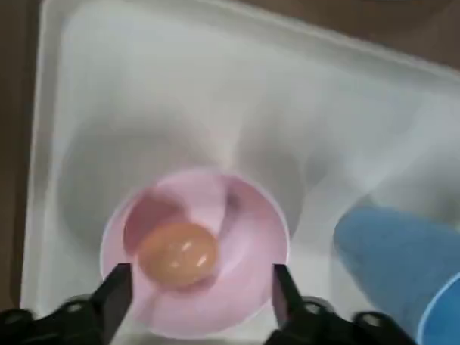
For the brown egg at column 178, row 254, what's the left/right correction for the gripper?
2.1 centimeters left.
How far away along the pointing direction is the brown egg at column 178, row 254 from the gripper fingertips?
Around 4.6 centimeters to go.
